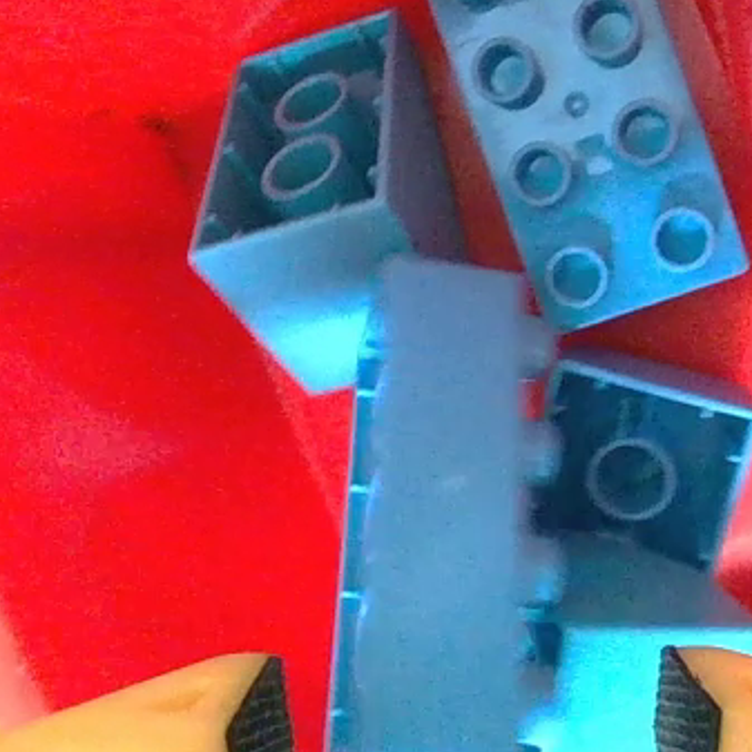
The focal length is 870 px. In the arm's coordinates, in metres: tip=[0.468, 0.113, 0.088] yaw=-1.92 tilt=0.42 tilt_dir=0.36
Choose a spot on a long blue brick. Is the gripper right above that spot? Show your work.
Long blue brick: at (445, 538)
Spot straight below the gripper: (472, 690)
Offset right in the image ~ -0.004 m
Offset up in the image ~ 0.016 m
Image right, in the arm's axes = (cos(yaw), sin(yaw)) = (cos(-1.92), sin(-1.92)) = (-0.342, -0.940)
Image up, in the arm's axes = (-sin(yaw), cos(yaw)) = (0.940, -0.342)
Move = offset right * image right + offset up * image up = -0.004 * (-0.342, -0.940) + 0.016 * (0.940, -0.342) = (0.016, -0.002) m
New position = tip + move = (0.468, 0.113) + (0.016, -0.002) = (0.484, 0.111) m
Distance to move = sqrt(0.016**2 + (-0.002)**2) = 0.016 m
Lined up (within 0.02 m)? 0.016 < 0.02, so yes
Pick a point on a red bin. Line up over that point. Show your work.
Red bin: at (10, 273)
Spot straight below the gripper: (472, 690)
Offset right in the image ~ -0.069 m
Offset up in the image ~ 0.045 m
Image right, in the arm's axes = (cos(yaw), sin(yaw)) = (cos(-1.92), sin(-1.92)) = (-0.342, -0.940)
Image up, in the arm's axes = (-sin(yaw), cos(yaw)) = (0.940, -0.342)
Move = offset right * image right + offset up * image up = -0.069 * (-0.342, -0.940) + 0.045 * (0.940, -0.342) = (0.066, 0.049) m
New position = tip + move = (0.468, 0.113) + (0.066, 0.049) = (0.534, 0.162) m
Distance to move = sqrt(0.066**2 + 0.049**2) = 0.082 m
Lined up already (within 0.02 m)? 0.082 >= 0.02, so no
